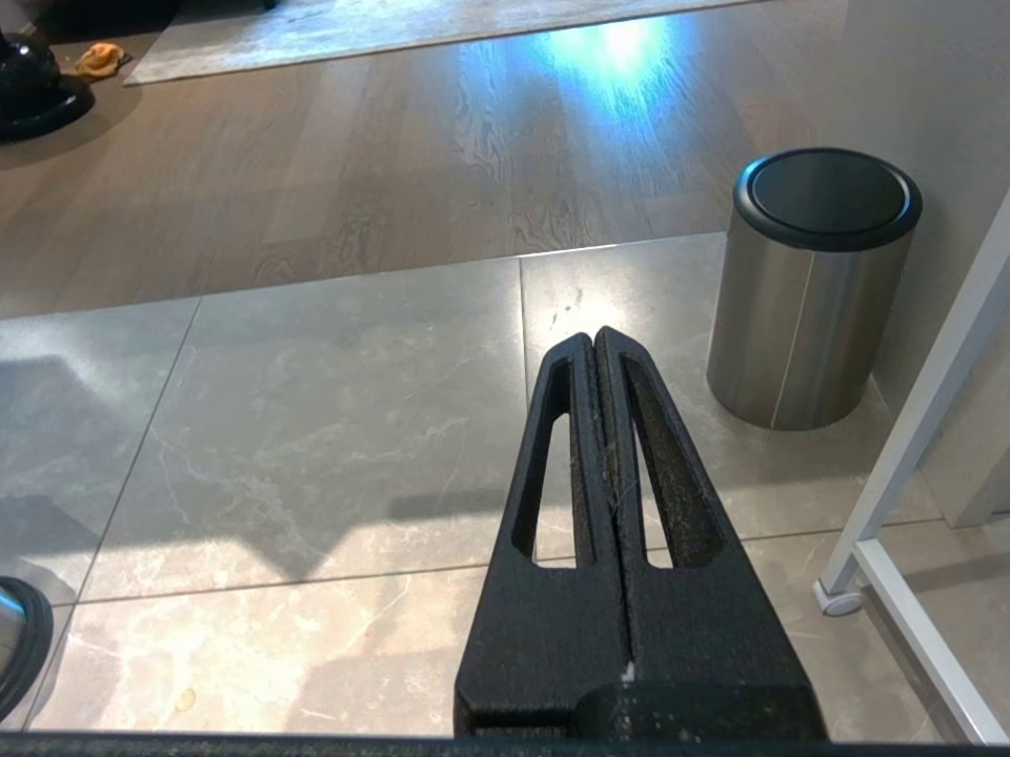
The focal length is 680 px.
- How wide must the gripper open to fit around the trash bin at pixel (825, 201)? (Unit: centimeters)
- 19.4 cm
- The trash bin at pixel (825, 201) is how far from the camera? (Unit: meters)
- 0.763 m
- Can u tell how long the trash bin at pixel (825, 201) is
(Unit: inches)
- 13.9 in
